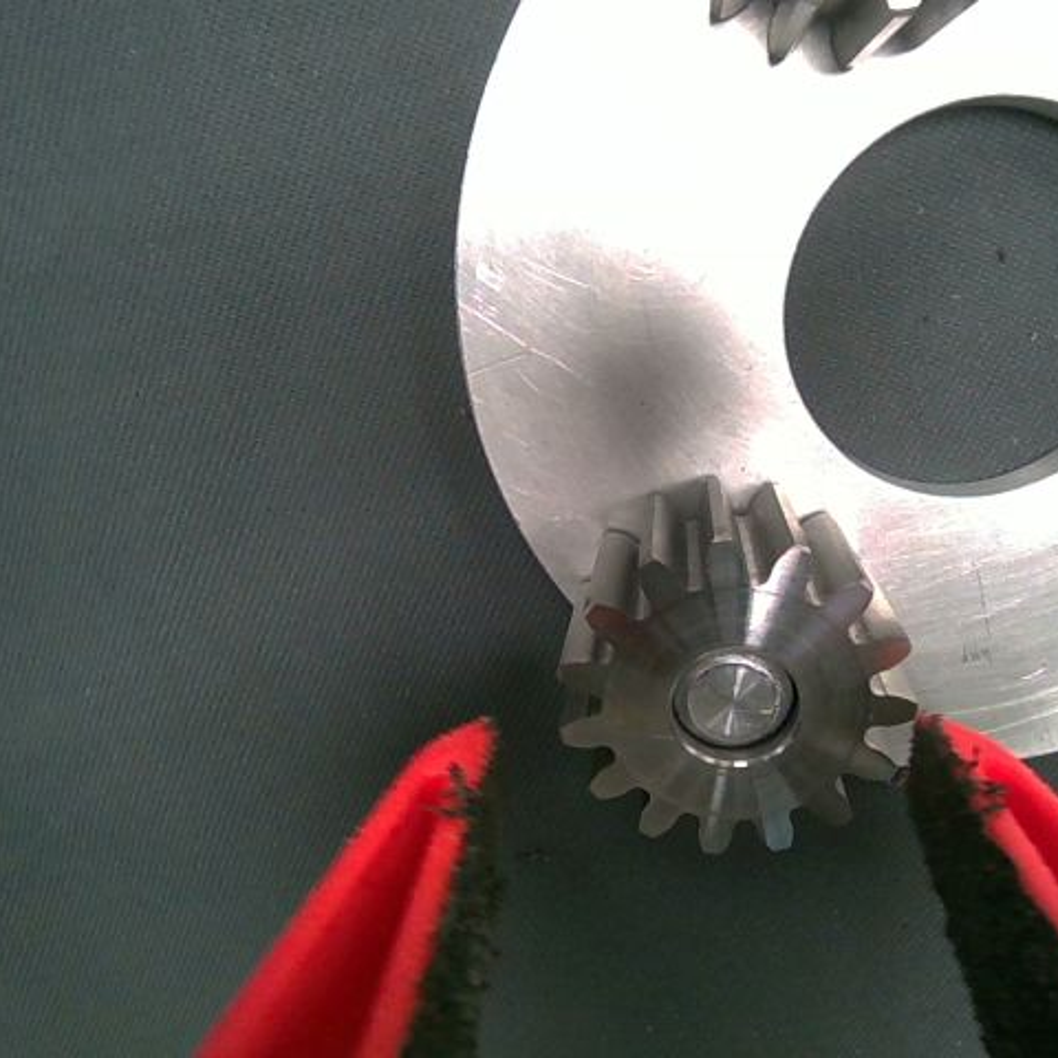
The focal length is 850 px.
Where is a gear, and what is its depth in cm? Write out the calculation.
Pixel: (730, 649)
Endpoints: (560, 671), (902, 658)
Apparent size = sqrt((902 - 560)^2 + (671 - 658)^2) = 342 px
Physical size: about 3.9 cm
Distance from the camera = focal length * physical size / apparent size = 850 * 3.9 / 342 = 9.7 cm
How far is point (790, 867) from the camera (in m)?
0.15
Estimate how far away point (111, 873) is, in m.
0.15
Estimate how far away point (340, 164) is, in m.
0.11
